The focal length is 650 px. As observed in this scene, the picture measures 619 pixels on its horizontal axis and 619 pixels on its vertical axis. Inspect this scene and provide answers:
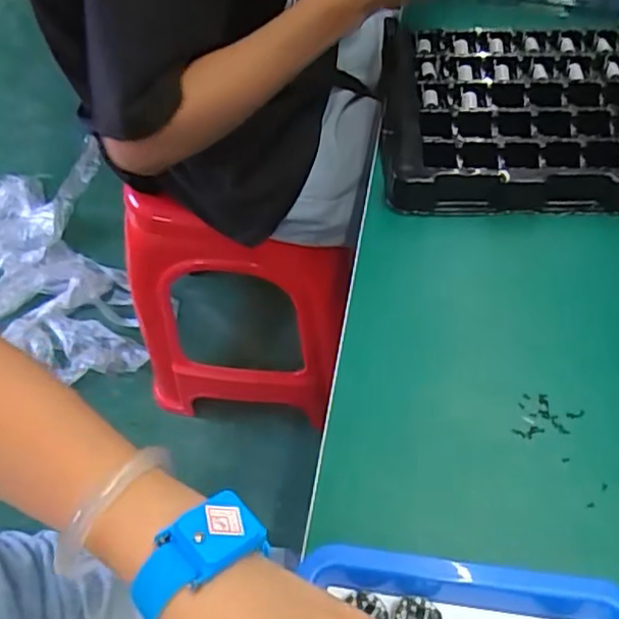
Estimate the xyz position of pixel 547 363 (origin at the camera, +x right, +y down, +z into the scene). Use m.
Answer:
(0.155, 0.035, 0.412)

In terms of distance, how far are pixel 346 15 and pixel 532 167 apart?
7.66 inches

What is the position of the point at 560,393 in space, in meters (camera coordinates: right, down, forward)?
(0.159, 0.053, 0.400)

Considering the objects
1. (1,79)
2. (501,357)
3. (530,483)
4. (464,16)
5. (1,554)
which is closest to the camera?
(530,483)

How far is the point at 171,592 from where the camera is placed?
10.66 inches

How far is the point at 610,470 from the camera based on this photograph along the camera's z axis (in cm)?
37.3

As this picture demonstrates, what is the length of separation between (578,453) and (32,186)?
1339 millimetres

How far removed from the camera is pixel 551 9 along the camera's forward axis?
626mm

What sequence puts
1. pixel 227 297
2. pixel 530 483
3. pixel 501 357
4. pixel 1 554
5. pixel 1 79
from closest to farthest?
pixel 530 483 → pixel 501 357 → pixel 1 554 → pixel 227 297 → pixel 1 79

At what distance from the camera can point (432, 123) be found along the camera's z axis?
0.515 m

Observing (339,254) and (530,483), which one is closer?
(530,483)

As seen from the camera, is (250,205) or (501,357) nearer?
(501,357)

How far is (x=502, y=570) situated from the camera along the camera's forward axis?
0.327m

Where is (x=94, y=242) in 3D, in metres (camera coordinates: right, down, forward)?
(-0.441, -0.142, 1.385)

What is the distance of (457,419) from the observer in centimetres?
40.1

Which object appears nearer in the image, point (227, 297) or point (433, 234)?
point (433, 234)

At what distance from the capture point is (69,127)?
1536mm

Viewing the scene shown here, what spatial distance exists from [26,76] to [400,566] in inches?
64.94

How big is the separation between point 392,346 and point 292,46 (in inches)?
10.29

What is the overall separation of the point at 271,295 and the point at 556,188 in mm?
796

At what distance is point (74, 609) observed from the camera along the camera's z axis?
0.445m

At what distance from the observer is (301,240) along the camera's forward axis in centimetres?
79.5

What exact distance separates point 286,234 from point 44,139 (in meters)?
0.999
